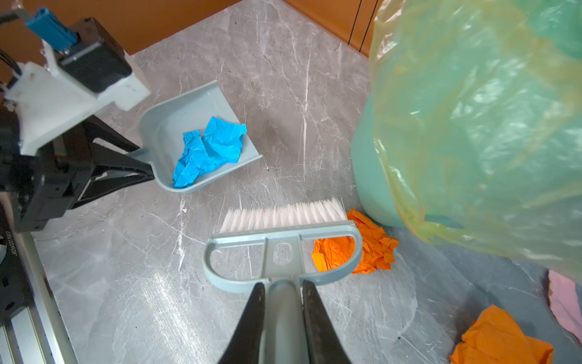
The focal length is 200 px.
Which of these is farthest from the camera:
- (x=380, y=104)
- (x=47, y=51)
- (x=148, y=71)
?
(x=148, y=71)

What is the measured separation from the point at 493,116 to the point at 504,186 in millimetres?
31

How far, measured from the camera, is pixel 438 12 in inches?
5.09

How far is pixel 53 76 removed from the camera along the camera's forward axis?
0.126 metres

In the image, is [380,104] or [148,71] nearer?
[380,104]

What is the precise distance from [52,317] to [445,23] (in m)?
0.515

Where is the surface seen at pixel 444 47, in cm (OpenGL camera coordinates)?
(9.5, 7.1, -12.0)

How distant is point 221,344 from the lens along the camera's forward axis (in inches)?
10.52

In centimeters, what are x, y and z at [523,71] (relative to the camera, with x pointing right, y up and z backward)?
(10.7, 4.3, -9.1)

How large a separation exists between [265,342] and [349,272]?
2.57 inches

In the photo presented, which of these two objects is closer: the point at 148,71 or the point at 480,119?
the point at 480,119

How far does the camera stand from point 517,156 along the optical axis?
0.091 m

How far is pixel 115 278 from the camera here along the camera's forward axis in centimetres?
29.7

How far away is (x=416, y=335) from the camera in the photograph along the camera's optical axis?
273mm

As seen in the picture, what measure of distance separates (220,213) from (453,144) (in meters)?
0.309

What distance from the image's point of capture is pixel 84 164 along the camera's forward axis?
0.523ft

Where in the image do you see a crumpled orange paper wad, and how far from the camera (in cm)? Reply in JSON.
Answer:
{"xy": [375, 249], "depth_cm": 29.6}

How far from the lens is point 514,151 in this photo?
0.091 metres
